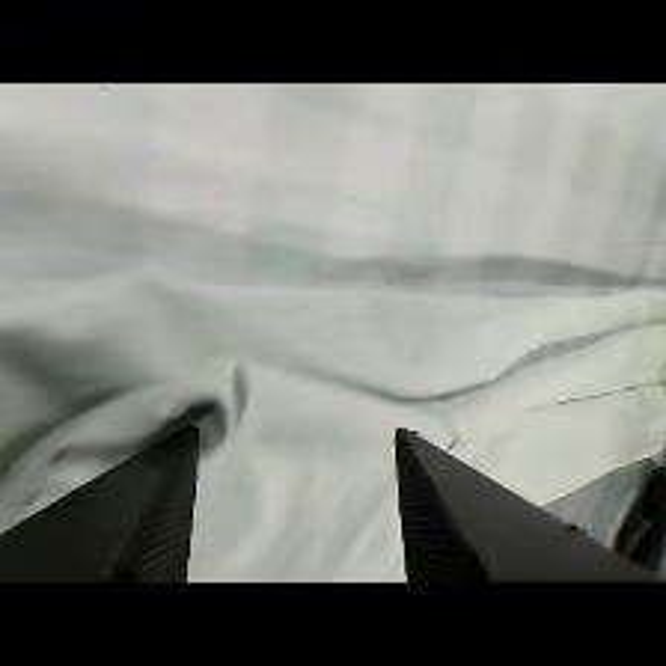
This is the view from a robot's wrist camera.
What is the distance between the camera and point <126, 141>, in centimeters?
It's about 17.9 centimeters away.
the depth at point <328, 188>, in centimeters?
Estimated at 23.7 centimeters.
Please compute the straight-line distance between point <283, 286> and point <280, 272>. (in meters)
Close to 0.006 meters.
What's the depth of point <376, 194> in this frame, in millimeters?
I'd say 256 millimeters.
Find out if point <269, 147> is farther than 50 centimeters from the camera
no
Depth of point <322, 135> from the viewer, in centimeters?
That's 22.7 centimeters.
